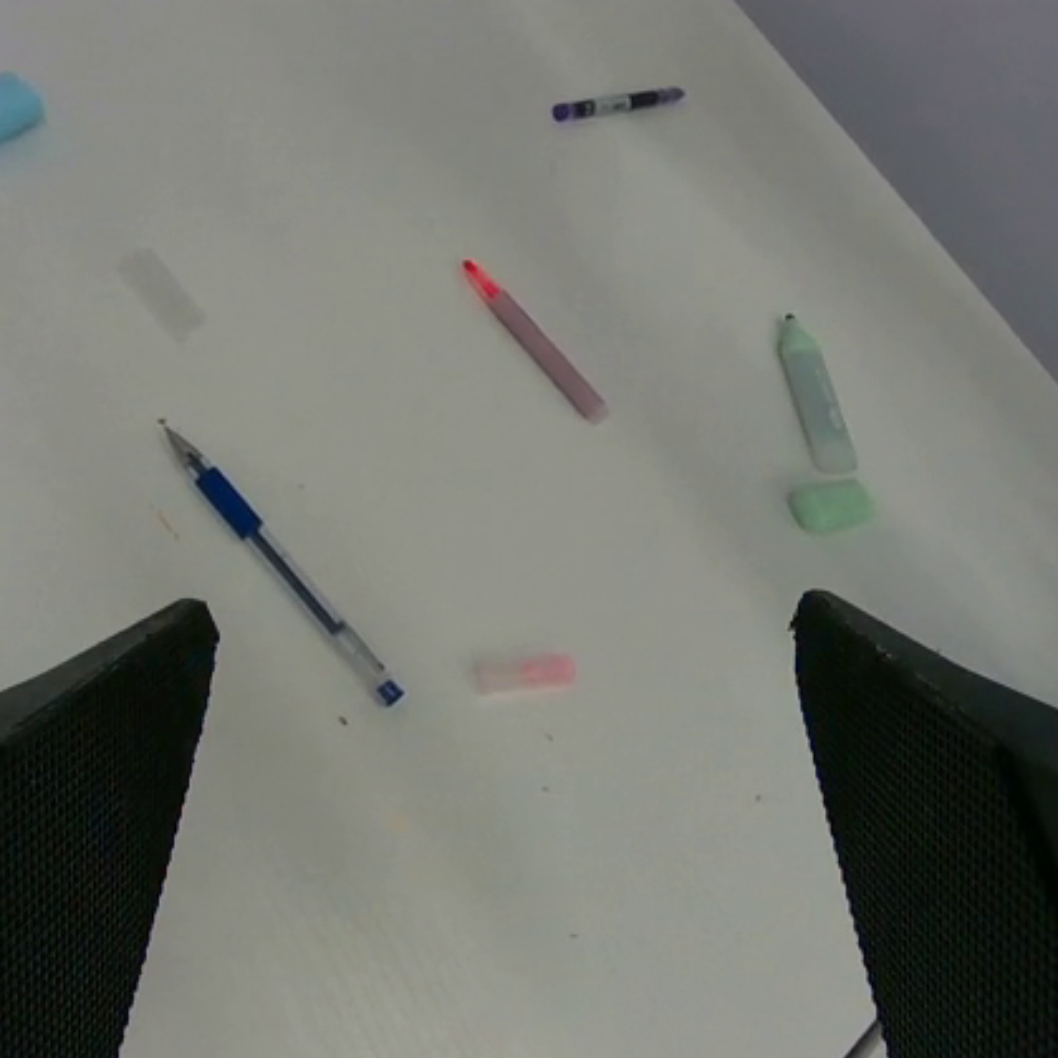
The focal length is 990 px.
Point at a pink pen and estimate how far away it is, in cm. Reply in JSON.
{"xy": [501, 301], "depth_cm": 48.6}
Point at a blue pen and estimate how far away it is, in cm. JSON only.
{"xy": [208, 478], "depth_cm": 37.7}
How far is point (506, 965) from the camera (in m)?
0.340
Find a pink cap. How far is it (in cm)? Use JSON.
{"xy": [546, 672], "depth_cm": 40.2}
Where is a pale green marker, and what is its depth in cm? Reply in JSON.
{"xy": [821, 415], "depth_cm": 53.8}
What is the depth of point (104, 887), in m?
0.110
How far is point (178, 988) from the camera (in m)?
0.298
